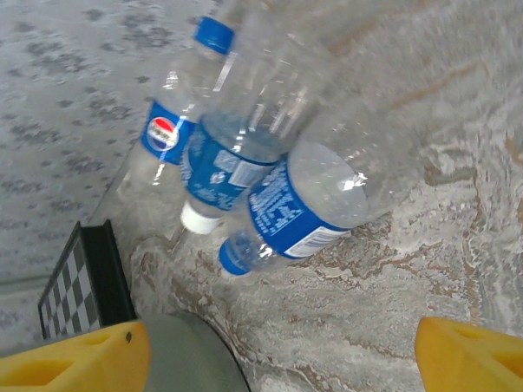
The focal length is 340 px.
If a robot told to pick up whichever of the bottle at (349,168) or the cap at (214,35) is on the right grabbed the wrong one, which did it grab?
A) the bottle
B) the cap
B
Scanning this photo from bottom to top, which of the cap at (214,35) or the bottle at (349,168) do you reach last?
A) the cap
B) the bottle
A
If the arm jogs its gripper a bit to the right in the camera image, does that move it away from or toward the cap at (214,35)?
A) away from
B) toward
A
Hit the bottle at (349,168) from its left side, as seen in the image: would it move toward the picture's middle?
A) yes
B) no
B
